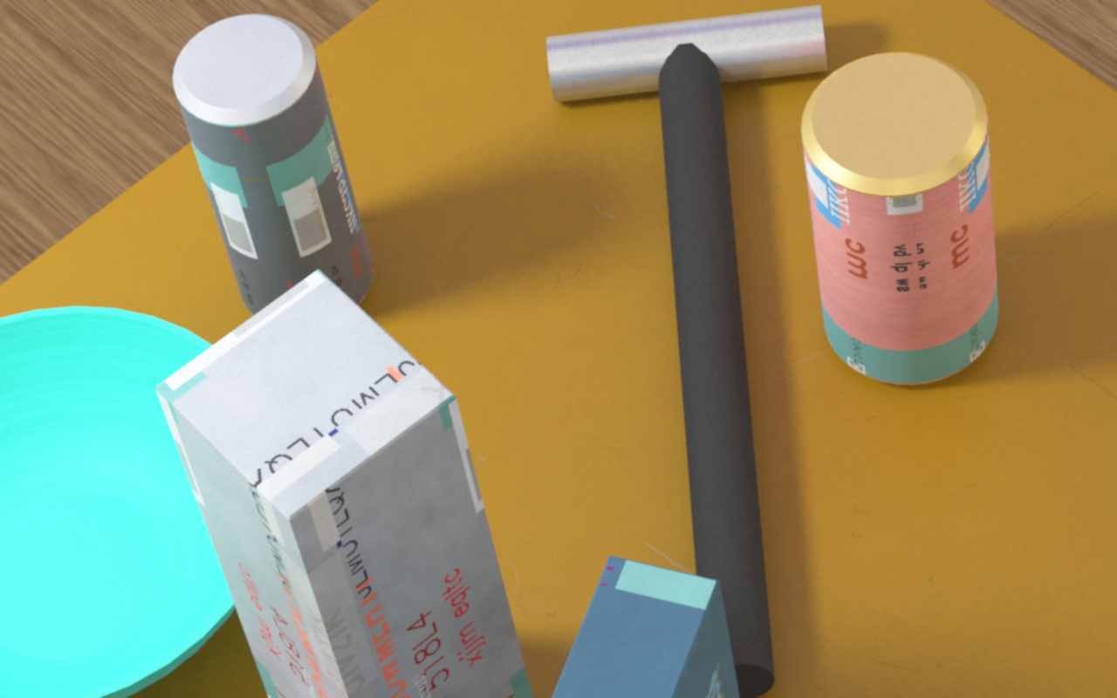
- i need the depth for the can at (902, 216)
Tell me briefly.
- Looks like 1.32 meters.
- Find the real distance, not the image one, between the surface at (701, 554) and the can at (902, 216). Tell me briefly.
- About 0.14 meters apart.
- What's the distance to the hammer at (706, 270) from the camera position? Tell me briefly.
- Close to 1.42 meters.
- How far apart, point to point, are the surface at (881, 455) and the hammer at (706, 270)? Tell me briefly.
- That's roughly 0.10 meters.
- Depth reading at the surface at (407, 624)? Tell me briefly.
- Its depth is about 1.22 meters.
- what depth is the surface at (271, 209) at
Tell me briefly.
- Maybe 1.39 meters.
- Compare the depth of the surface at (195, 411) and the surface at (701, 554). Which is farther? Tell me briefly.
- The surface at (701, 554) is deeper.
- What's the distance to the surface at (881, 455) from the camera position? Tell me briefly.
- I'd estimate 1.39 meters.
